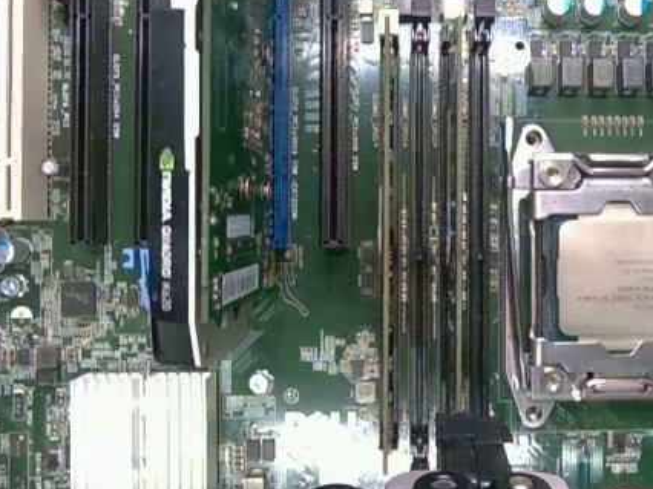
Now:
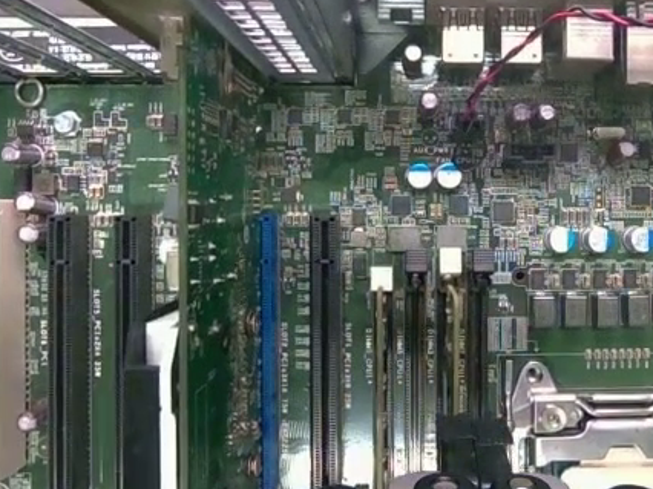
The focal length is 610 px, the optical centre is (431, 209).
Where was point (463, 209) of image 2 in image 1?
out of view
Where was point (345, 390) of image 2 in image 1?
[353, 152]
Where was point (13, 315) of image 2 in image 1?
[37, 71]
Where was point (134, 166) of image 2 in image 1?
out of view
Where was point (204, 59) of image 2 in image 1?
out of view
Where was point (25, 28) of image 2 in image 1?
out of view
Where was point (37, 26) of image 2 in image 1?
out of view
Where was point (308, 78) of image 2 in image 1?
out of view
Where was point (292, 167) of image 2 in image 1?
out of view
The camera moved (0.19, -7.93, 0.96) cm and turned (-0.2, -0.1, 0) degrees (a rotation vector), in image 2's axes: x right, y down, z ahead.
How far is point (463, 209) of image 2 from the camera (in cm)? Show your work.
In image 1: out of view, so can't triangulate
Depth ≈ 19.9 cm
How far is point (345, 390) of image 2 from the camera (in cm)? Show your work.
In image 1: (353, 152)
Lens distortion: small
Corrected for the turn = (353, 152) rotated by (0.2, 0.1, 0) degrees = (354, 150)
Parallax in y = 150 − 390 = -240 px
Pixels from centre = 150 − 209 = -59 px
Depth = (focal length × move down − pixels from centre × move ahead) / parallax = (610 × (-7.93) − (-59) × 0.96) / (-240) = (-4837.3 − (-56.64)) / (-240) = -4780.66 / (-240) = 19.9 cm
